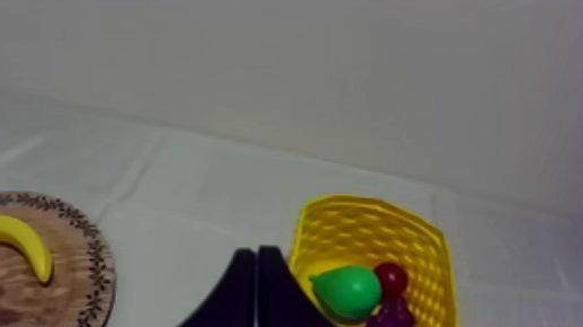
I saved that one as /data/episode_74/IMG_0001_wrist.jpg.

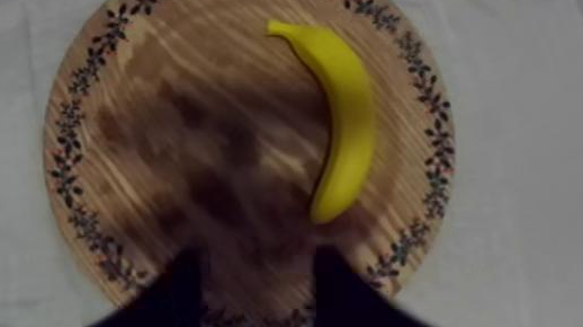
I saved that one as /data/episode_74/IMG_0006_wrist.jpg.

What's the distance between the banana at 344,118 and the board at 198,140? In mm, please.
102 millimetres.
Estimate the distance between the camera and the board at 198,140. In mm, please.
302 millimetres.
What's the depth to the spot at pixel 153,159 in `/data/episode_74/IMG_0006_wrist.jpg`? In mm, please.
294 millimetres.
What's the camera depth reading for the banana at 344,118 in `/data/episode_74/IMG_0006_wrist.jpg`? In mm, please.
288 millimetres.
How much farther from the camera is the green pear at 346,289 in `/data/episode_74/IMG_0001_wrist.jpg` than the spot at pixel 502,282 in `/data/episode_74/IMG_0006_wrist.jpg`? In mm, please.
125 millimetres.
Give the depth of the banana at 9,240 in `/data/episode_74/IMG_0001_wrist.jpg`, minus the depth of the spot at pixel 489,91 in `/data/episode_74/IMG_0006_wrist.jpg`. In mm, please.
101 millimetres.
